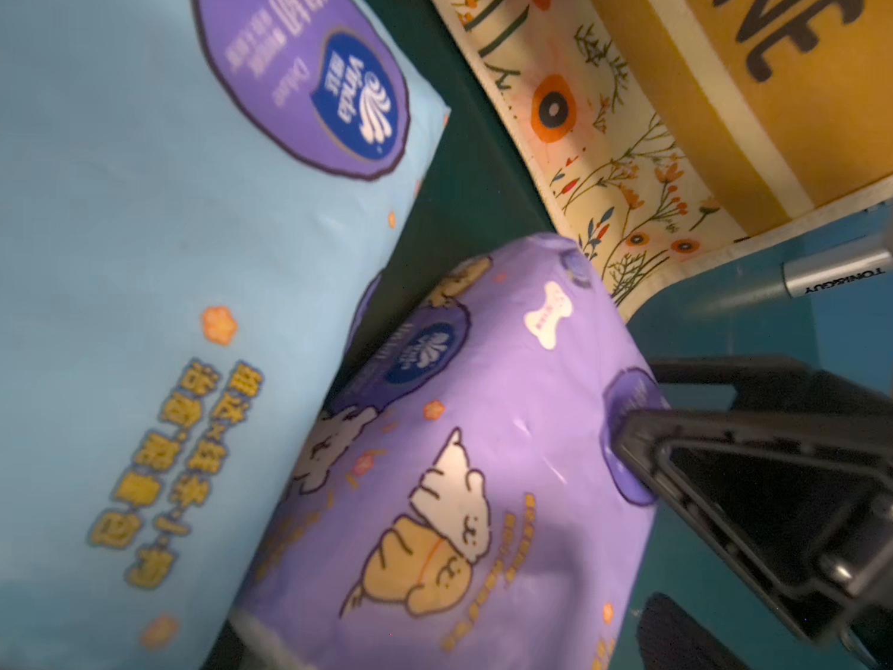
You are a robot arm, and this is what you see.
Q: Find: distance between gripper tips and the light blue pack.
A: 3.8 inches
